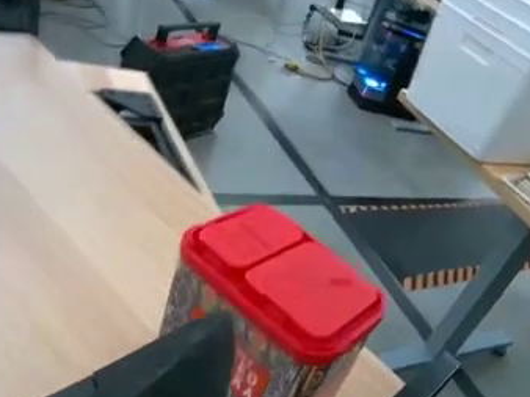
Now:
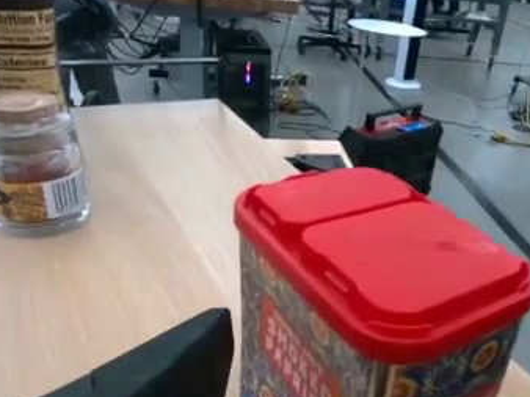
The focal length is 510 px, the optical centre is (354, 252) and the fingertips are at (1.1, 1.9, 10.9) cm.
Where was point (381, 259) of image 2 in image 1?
[300, 297]
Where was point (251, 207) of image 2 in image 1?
[197, 249]
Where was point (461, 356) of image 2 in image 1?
[345, 353]
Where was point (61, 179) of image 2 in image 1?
out of view
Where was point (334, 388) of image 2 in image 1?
[262, 375]
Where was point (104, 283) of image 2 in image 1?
out of view
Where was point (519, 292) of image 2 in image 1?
[378, 312]
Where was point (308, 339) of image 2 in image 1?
[243, 344]
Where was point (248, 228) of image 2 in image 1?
[197, 265]
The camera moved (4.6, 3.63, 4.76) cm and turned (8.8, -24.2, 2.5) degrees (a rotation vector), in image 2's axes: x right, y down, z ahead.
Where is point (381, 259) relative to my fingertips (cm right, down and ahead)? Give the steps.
Match in image 1: (300, 297)
Lens distortion: small
Without the rotation = (300, 297) rotated by (-8.8, 24.2, -2.5) degrees = (527, 381)
Shift in x = 527 - 381 = 146 px
Pixels from centre = 527 - 354 = 173 px
Depth = (focal length · move right - pixels from centre · move ahead) / shift = (510 · 4.6 - 173 · 4.76) / 146 = (2346 - 823.48) / 146 = 1522.52 / 146 = 10.4 cm
Right of the camera = (x - centre x) · depth / focal length = (381 - 354) · 10.4 / 510 = 0.6 cm
Down from the camera = (y - centre y) · depth / focal length = (259 - 252) · 10.4 / 510 = 0.1 cm
From the fingertips = (right, down, depth) - fingertips = (0.6, 0.1, 10.4) - (1.1, 1.9, 10.9) = (-0.5, -1.8, -0.5) cm
Between the fingers? maybe
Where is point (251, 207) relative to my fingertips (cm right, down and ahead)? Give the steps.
Match in image 1: (197, 249)
Lens distortion: small
Without the rotation = (197, 249) rotated by (-8.8, 24.2, -2.5) degrees = (419, 330)
Shift in x = 419 - 251 = 168 px
Pixels from centre = 419 - 354 = 65 px
Depth = (focal length · move right - pixels from centre · move ahead) / shift = (510 · 4.6 - 65 · 4.76) / 168 = (2346 - 309.4) / 168 = 2036.6 / 168 = 12.1 cm
Right of the camera = (x - centre x) · depth / focal length = (251 - 354) · 12.1 / 510 = -2.4 cm
Down from the camera = (y - centre y) · depth / focal length = (207 - 252) · 12.1 / 510 = -1.1 cm
From the fingertips = (right, down, depth) - fingertips = (-2.4, -1.1, 12.1) - (1.1, 1.9, 10.9) = (-3.5, -3.0, 1.2) cm
Between the fingers? no
